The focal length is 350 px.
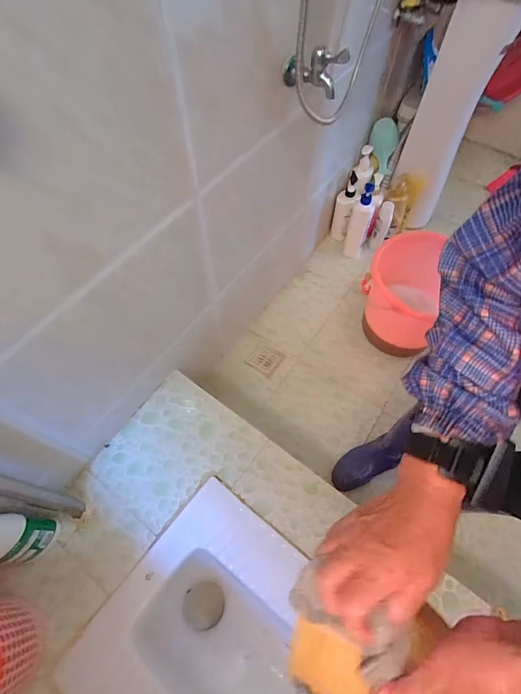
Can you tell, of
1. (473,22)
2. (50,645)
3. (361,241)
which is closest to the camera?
(50,645)

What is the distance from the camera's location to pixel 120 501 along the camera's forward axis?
28.30 inches

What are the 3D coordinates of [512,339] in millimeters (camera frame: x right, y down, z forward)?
(194, -5, 266)

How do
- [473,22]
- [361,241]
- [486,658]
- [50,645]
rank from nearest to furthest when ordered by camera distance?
[486,658] < [50,645] < [473,22] < [361,241]

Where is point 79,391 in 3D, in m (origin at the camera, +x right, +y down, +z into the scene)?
(-0.310, 0.077, 0.598)

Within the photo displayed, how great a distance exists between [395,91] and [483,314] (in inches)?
44.27

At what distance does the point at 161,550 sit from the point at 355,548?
53.0cm

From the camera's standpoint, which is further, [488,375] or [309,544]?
[309,544]

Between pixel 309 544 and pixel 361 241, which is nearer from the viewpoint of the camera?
pixel 309 544

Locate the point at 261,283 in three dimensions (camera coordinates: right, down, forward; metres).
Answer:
(0.005, -0.182, 1.013)

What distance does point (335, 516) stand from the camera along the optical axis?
71.0 centimetres

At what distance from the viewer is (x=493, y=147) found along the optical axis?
3.983ft

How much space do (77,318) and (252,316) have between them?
62.4 centimetres

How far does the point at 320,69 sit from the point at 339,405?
77.3cm

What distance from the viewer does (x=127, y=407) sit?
0.757 m

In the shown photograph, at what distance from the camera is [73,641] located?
606 millimetres

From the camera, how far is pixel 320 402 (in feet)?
3.345

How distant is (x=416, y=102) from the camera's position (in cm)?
104.8

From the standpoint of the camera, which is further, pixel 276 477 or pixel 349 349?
pixel 349 349

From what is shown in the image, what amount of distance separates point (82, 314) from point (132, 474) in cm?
39.5

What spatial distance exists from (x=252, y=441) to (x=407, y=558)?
1.752 feet

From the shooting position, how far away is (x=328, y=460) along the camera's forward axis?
93.4 cm

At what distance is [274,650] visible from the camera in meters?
0.705
